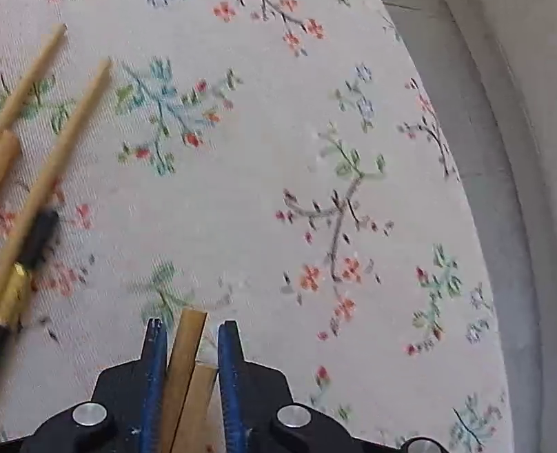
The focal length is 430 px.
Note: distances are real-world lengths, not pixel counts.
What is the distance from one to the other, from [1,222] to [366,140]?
0.155m

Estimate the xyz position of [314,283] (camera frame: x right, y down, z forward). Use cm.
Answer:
(1.5, 2.2, 16.7)

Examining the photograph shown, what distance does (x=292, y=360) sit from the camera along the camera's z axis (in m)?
0.158

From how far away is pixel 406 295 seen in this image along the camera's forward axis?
0.611ft

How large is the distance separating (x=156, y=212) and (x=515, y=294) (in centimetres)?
68.1

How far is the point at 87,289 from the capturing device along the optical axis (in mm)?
130

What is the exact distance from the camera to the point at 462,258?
0.678ft

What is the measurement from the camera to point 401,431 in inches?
6.91

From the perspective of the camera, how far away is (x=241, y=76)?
6.65 inches

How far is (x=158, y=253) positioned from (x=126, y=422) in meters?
0.078

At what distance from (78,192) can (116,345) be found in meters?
0.054

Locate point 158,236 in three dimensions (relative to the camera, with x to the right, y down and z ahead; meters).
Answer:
(-0.042, 0.003, 0.144)

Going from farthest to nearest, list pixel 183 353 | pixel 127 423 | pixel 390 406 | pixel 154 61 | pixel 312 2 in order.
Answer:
pixel 312 2 > pixel 390 406 > pixel 154 61 > pixel 183 353 > pixel 127 423

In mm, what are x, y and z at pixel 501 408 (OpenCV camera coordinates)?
(135, 102, 208)

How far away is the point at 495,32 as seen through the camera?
0.603 meters

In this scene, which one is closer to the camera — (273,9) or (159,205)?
(159,205)

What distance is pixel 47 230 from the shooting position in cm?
12.4

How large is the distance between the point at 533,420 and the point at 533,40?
0.650 meters

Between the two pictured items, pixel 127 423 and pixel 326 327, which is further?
pixel 326 327

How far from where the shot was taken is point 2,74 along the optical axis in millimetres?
127

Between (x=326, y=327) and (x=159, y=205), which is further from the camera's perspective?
(x=326, y=327)

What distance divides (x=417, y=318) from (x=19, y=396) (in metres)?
0.167

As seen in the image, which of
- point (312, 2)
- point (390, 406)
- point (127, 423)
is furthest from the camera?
point (312, 2)
